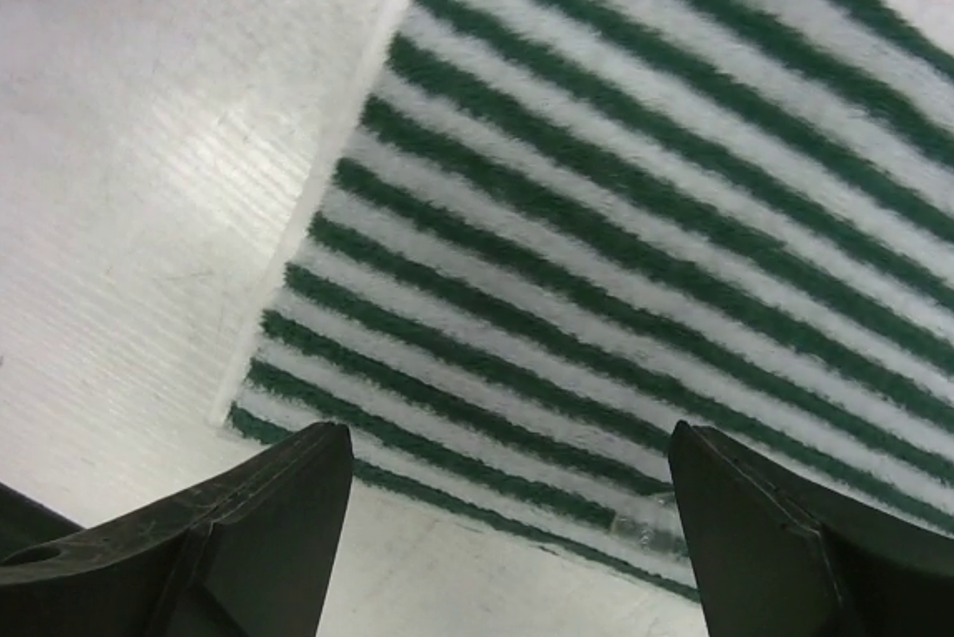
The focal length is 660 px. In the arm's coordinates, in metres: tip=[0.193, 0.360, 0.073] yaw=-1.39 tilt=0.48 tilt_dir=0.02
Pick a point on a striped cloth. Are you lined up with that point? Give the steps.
Striped cloth: pixel (650, 190)
Going straight down, the gripper lands at: (485, 327)
Gap right in the image ≈ 0.049 m
Gap up in the image ≈ 0.043 m
Image right, in the arm's axes = (cos(yaw), sin(yaw)) = (cos(-1.39), sin(-1.39)) = (0.180, -0.984)
Image up, in the arm's axes = (-sin(yaw), cos(yaw)) = (0.984, 0.180)
Move = gap right × image right + gap up × image up = 0.049 × (0.180, -0.984) + 0.043 × (0.984, 0.180) = (0.051, -0.040) m
Goal = tip + move = (0.193, 0.360) + (0.051, -0.040) = (0.244, 0.320) m
Distance to move = √(0.051² + (-0.040)²) = 0.065 m
Lined up (within 0.02 m)? 0.065 ≥ 0.02, so no
